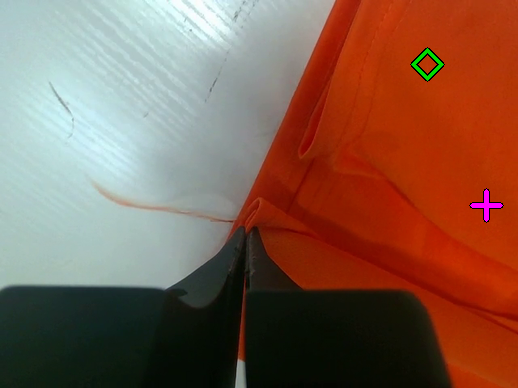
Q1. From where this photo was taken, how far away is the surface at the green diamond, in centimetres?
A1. 13.6

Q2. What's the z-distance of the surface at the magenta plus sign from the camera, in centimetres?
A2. 16.0

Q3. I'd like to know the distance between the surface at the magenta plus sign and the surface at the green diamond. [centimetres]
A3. 7.9

